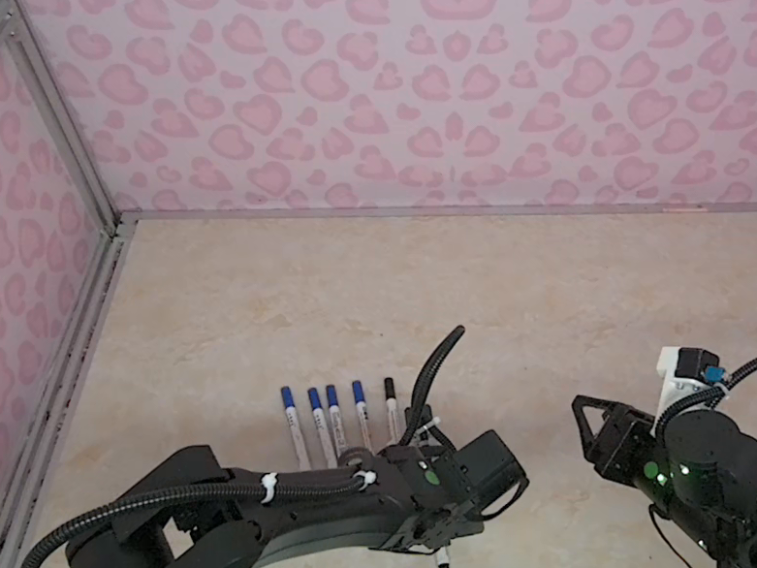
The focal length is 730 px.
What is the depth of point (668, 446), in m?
0.574
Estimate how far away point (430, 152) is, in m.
1.175
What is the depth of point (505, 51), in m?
1.042
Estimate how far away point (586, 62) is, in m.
1.062
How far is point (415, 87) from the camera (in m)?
1.085
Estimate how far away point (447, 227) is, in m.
1.219
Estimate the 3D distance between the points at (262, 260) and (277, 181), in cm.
14.1
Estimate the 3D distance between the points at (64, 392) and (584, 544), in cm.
74.6
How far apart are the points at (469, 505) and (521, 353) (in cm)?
38.7
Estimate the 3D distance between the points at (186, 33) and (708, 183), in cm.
86.2
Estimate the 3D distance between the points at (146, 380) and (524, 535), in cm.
56.1
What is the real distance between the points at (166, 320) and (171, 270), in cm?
10.6
